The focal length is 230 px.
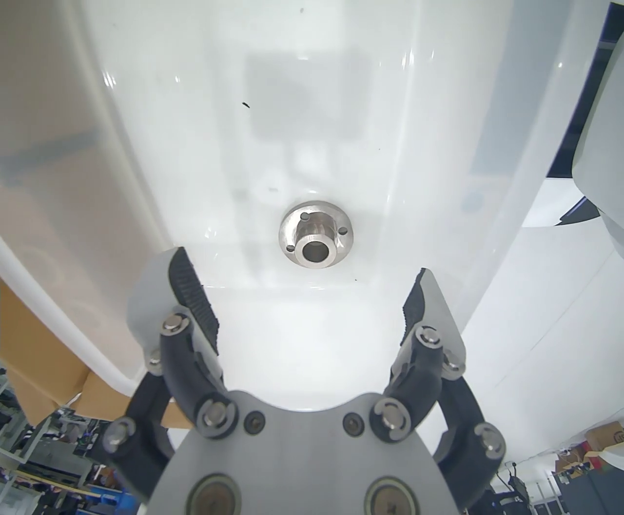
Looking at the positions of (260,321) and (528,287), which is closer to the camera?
(260,321)

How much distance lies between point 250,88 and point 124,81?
7.5 cm

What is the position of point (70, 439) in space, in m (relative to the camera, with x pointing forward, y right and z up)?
(2.620, -2.970, -2.272)

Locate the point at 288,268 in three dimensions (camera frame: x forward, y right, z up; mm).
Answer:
(204, -13, -7)

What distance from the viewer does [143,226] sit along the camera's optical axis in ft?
0.578

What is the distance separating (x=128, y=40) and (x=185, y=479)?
0.633 ft

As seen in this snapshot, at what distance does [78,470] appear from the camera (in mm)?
2398

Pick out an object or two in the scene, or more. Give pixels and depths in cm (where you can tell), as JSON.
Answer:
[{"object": "metal flanged hub", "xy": [316, 239], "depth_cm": 15.8}, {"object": "clear plastic tray", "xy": [439, 147]}]

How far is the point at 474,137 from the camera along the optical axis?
0.446 ft

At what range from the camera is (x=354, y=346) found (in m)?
0.273

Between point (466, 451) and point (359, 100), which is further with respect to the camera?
point (359, 100)

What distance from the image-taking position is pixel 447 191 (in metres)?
0.157

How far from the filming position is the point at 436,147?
0.142 m

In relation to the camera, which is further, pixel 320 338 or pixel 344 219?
pixel 320 338

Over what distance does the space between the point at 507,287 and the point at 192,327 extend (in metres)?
1.462

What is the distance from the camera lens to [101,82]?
125mm

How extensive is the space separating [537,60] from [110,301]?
11.41 inches

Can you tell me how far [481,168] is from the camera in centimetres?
14.7
